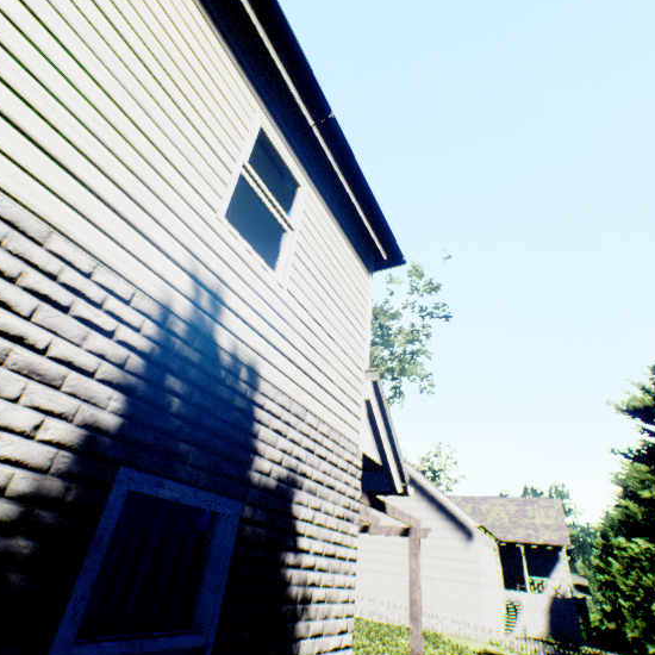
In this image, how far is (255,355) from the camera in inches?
126

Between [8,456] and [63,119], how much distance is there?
1.73 metres

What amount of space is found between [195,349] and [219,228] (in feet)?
3.44

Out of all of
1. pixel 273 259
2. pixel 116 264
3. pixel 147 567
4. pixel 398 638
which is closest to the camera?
pixel 116 264

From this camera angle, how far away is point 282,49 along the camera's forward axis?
395 cm

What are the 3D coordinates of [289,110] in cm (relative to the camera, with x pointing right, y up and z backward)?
(-46, 261, -449)

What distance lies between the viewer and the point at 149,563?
2.41 metres

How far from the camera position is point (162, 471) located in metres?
2.24

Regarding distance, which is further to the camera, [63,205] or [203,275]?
[203,275]

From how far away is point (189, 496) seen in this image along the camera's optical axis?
7.77ft

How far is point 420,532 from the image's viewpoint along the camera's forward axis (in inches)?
269

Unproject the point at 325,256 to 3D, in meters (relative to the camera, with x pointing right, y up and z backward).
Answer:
(-0.03, 0.90, -4.77)

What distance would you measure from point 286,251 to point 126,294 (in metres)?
2.03

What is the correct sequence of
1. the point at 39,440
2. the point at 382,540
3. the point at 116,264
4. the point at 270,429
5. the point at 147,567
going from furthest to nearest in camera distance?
the point at 382,540 → the point at 270,429 → the point at 147,567 → the point at 116,264 → the point at 39,440

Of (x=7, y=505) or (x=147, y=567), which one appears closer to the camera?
(x=7, y=505)

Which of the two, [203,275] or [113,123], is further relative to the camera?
[203,275]

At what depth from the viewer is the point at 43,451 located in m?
1.72

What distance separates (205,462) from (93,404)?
864 mm

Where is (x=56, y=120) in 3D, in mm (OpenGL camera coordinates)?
(-1454, 1110, -2001)

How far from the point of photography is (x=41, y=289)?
1811 millimetres

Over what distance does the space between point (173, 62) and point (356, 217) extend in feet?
11.0

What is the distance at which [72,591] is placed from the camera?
1.73 metres

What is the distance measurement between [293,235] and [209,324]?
5.75 feet
